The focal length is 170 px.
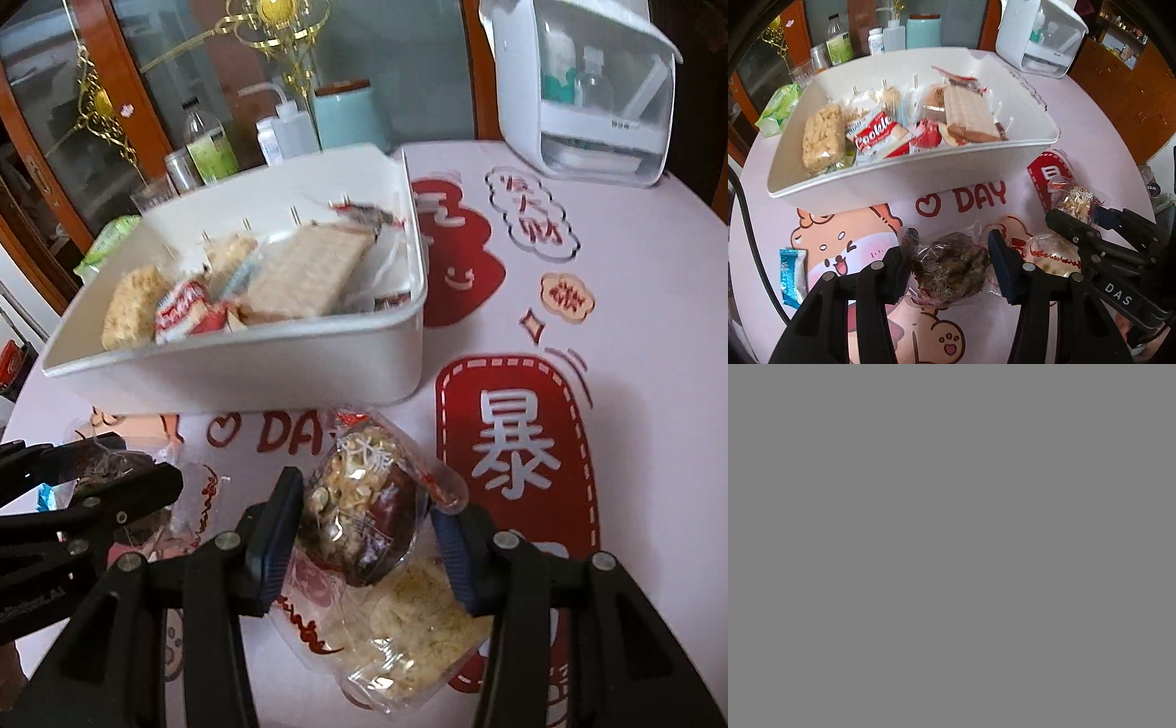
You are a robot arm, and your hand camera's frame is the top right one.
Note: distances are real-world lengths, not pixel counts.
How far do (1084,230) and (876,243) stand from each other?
0.630 ft

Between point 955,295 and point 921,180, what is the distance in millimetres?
102

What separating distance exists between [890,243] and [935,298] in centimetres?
10.0

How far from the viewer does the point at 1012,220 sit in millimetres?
197

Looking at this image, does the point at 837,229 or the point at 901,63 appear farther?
the point at 901,63

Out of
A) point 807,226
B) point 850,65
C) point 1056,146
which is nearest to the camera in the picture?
point 807,226

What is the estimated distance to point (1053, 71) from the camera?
15.54 inches

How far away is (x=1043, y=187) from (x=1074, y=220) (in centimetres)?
13.1

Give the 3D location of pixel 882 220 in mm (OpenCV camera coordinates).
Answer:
(-77, 35, 181)

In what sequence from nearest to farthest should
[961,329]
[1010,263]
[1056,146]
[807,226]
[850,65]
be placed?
[1010,263] < [961,329] < [807,226] < [850,65] < [1056,146]

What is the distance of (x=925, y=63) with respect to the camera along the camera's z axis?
0.245 meters

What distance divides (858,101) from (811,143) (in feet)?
0.323

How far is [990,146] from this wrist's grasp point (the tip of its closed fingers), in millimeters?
77

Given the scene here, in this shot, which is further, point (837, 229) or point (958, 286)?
point (837, 229)

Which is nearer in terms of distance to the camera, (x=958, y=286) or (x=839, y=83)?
(x=958, y=286)

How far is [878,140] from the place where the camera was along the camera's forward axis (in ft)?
0.567

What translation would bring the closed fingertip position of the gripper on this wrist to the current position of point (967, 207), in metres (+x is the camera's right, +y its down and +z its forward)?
(0.019, -0.014, 0.068)

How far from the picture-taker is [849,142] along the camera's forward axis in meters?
0.200

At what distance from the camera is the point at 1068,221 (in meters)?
0.104

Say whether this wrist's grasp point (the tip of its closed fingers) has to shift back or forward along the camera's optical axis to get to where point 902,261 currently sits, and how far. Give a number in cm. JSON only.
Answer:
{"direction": "back", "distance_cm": 4.7}

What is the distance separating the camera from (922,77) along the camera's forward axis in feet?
0.886

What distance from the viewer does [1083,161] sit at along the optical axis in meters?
0.261

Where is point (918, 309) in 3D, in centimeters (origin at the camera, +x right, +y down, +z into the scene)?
(-3.2, 12.2, 14.4)

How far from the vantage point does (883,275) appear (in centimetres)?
7.1

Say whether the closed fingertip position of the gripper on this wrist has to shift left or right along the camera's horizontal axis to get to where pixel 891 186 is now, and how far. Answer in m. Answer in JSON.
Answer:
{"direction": "left", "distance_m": 0.054}

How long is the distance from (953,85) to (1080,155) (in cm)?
27.1

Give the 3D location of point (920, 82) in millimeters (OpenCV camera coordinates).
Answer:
(-58, -204, 280)
